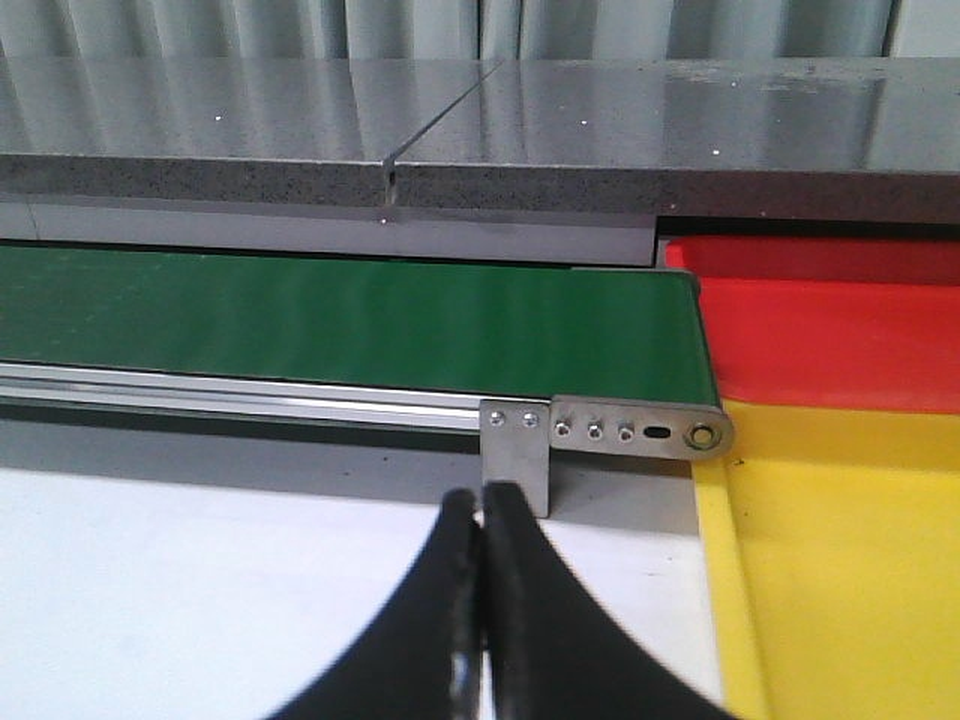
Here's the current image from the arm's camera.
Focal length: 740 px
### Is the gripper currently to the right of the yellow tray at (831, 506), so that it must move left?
No.

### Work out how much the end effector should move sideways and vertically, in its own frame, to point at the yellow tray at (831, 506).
It's 171 millimetres to the right and 134 millimetres down.

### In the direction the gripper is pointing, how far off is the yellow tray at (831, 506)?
220 millimetres more.

